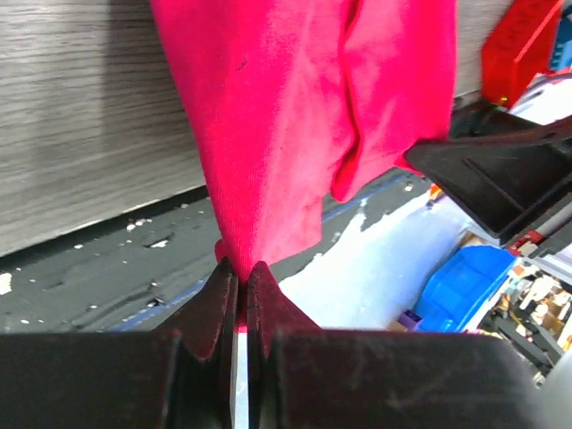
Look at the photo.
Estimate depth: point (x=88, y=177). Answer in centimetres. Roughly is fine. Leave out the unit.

14

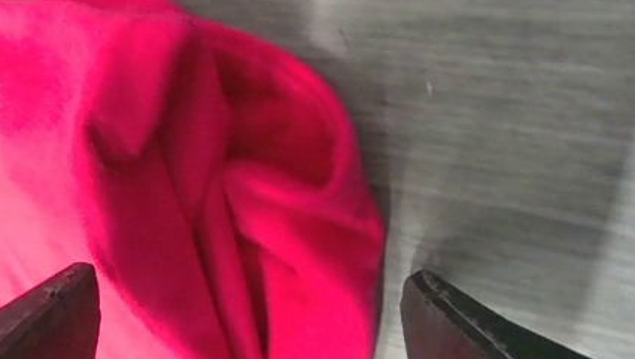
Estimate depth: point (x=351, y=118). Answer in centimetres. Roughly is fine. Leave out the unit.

14

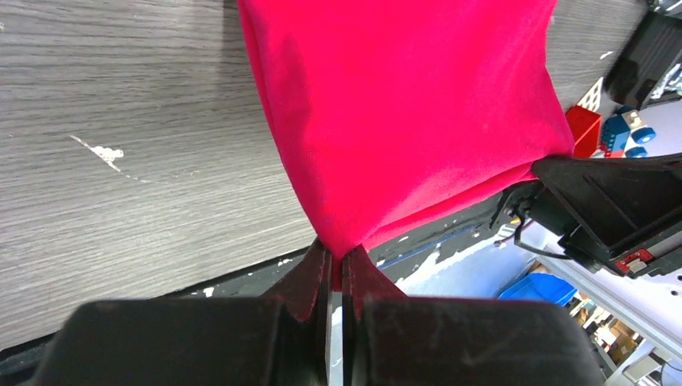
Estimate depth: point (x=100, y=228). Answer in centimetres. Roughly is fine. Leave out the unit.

16

